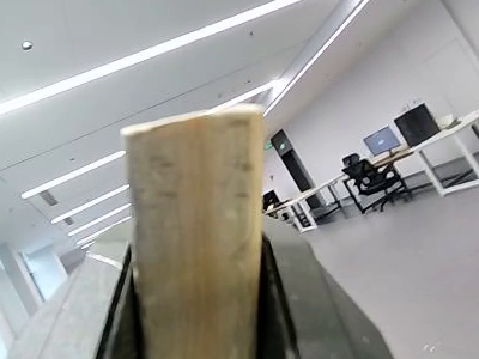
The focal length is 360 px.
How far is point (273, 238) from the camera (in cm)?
7.3
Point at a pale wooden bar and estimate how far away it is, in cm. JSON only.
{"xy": [193, 250], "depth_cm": 6.6}
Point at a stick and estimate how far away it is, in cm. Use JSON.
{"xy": [187, 190], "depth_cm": 6.4}
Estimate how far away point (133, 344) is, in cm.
6.8
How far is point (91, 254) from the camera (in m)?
0.072
